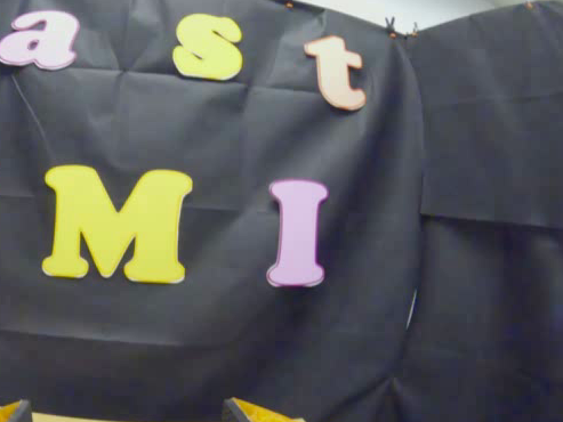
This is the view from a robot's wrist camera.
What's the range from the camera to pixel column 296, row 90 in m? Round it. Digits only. 1.00
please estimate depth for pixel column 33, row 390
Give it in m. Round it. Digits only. 0.64
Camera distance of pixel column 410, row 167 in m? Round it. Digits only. 1.08
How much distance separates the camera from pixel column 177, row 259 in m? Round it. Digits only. 0.83
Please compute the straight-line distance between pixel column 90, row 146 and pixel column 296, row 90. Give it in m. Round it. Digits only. 0.59
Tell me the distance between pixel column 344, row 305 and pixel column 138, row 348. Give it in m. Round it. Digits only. 0.56
